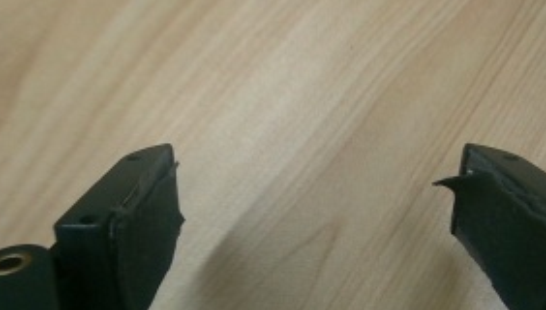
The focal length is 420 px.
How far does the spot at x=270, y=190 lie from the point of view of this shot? From the lens, the spot at x=270, y=190 is about 122 mm away.
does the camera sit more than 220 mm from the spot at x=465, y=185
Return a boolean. false
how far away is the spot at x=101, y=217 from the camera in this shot From where the picture was taken, the spot at x=101, y=217 is about 68 mm away.
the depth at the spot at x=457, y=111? In camera coordinates, the spot at x=457, y=111 has a depth of 127 mm.
